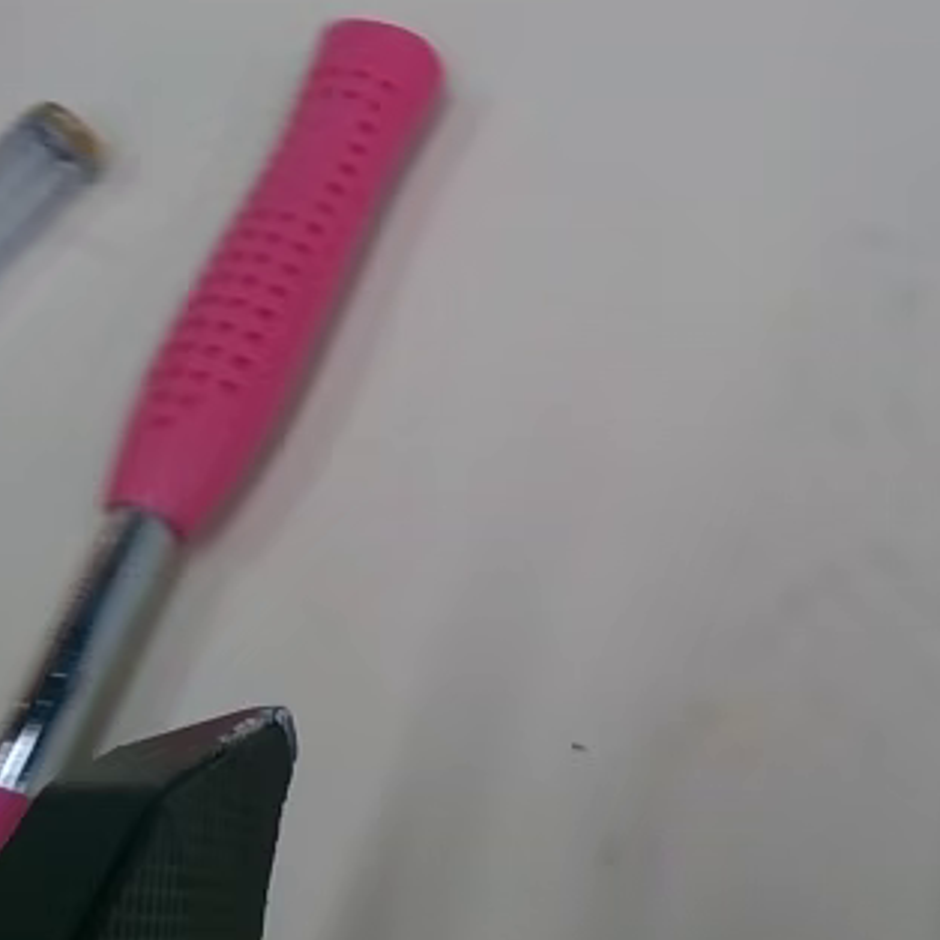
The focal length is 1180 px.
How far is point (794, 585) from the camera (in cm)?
17.4
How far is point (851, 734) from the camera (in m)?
0.163
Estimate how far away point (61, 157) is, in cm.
20.9
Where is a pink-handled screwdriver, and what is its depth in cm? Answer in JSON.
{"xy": [235, 354], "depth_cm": 18.0}
